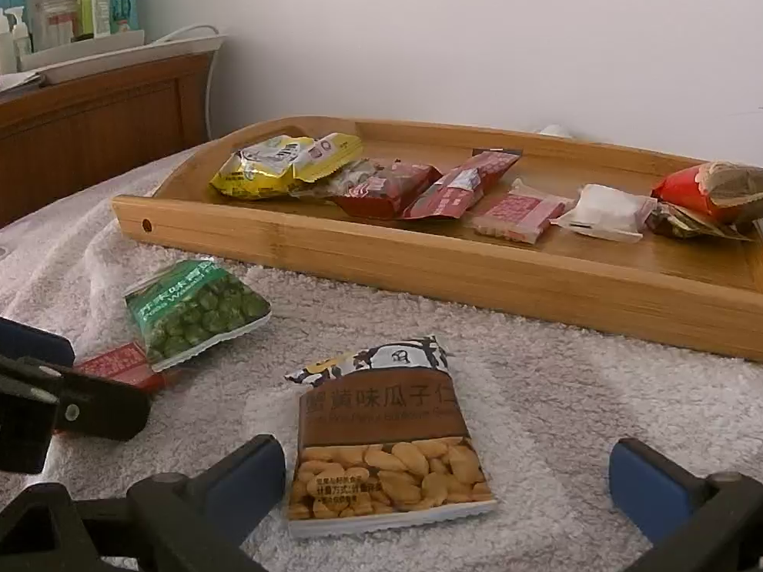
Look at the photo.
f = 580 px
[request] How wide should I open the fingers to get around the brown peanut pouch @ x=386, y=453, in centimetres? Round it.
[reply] 5 centimetres
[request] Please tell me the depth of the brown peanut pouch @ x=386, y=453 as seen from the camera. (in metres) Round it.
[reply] 0.15 metres
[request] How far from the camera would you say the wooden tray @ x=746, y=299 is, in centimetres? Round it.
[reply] 19 centimetres
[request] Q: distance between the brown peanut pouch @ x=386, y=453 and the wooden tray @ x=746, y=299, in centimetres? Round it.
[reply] 14 centimetres
